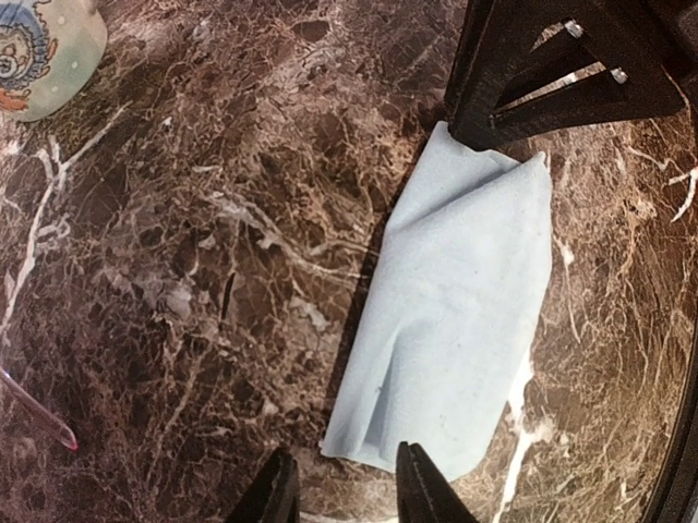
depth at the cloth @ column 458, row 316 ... 13.3 centimetres
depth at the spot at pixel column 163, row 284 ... 13.2 centimetres
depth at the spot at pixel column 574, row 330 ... 13.4 centimetres
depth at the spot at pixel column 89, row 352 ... 12.6 centimetres
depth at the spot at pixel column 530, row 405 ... 12.9 centimetres
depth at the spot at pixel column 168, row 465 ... 12.0 centimetres
